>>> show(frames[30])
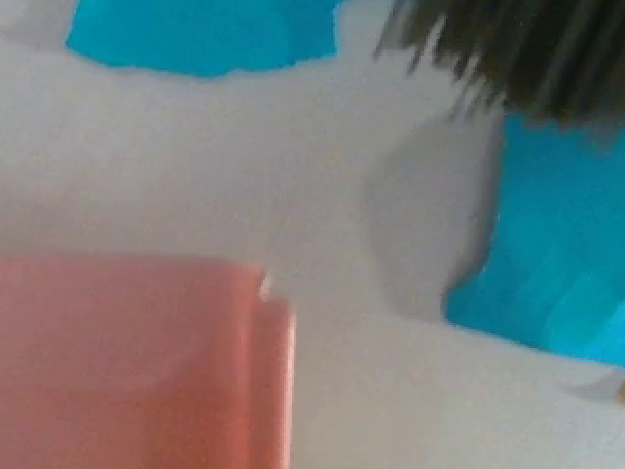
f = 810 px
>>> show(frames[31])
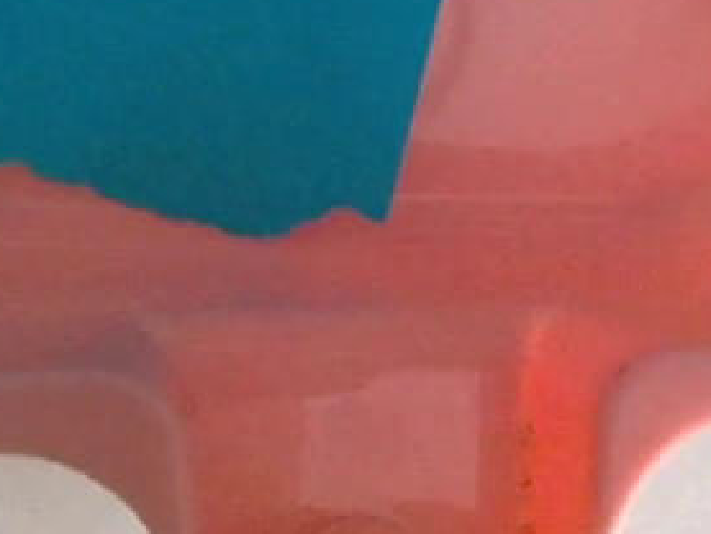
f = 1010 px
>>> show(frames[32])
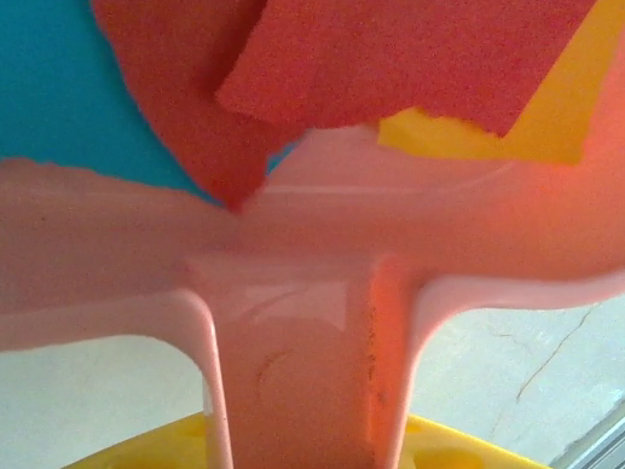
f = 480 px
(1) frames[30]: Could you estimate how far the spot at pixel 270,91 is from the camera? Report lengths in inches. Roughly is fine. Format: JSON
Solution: {"result_in": 5}
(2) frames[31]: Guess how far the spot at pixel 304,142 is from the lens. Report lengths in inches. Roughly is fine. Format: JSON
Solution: {"result_in": 4}
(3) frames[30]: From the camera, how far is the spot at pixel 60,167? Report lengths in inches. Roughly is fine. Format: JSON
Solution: {"result_in": 5}
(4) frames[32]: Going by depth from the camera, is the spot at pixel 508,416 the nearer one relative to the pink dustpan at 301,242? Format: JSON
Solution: {"result": false}
